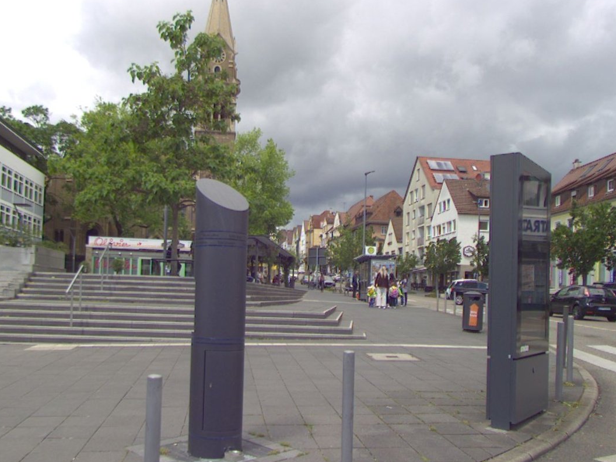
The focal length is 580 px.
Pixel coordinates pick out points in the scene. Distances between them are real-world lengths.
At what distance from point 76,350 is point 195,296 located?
17.5ft

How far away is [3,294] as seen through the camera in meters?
14.5

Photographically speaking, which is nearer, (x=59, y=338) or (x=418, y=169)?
(x=59, y=338)

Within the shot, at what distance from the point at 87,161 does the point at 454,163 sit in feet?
223

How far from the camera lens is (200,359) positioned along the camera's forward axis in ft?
31.6

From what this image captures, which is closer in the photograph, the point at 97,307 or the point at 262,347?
the point at 262,347

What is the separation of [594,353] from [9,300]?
13601 mm

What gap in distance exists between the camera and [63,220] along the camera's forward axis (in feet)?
242

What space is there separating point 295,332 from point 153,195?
5834 millimetres

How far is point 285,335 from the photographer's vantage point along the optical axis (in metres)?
12.8

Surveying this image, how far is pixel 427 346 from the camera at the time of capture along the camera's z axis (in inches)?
468

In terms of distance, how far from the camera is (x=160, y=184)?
15773mm

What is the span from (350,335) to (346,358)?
2987 millimetres

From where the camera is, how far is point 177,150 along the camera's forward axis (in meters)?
18.5

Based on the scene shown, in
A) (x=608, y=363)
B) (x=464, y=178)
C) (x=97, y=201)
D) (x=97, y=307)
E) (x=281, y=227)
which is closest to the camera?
(x=608, y=363)

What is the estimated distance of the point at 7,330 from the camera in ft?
39.2

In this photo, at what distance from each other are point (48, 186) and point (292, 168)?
32.7 m

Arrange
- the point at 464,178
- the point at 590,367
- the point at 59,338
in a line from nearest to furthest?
the point at 590,367, the point at 59,338, the point at 464,178

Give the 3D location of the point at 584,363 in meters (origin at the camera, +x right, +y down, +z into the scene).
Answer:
(4.76, 2.23, 10.35)

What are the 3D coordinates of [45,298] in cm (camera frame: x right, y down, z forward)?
(-696, 171, 1475)

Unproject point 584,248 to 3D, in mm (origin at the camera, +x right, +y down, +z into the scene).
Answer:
(14076, 947, 31034)

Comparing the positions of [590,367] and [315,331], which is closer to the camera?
[590,367]

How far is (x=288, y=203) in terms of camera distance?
240ft
